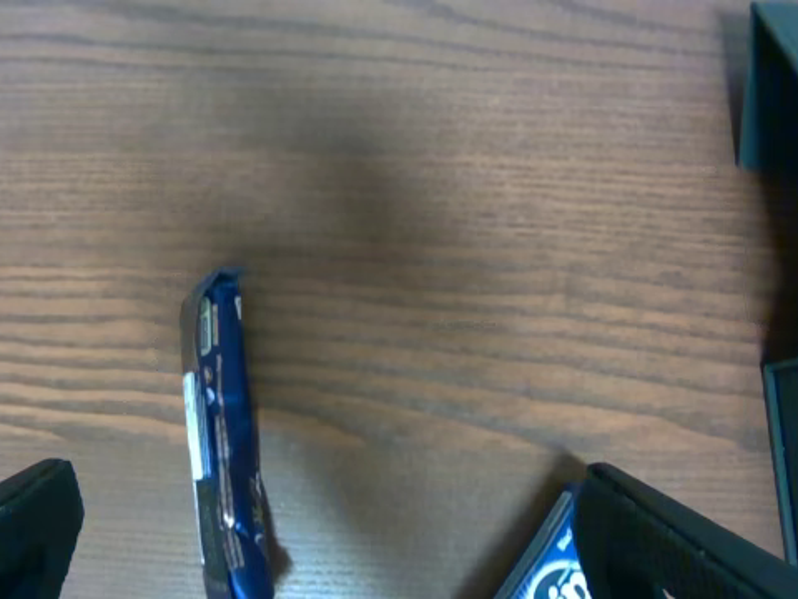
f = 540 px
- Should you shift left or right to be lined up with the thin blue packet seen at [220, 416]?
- Left.
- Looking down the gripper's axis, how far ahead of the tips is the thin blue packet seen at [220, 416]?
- 10.1 cm.
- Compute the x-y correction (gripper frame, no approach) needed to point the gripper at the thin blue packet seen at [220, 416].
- Left 3.9 cm / down 6.3 cm.
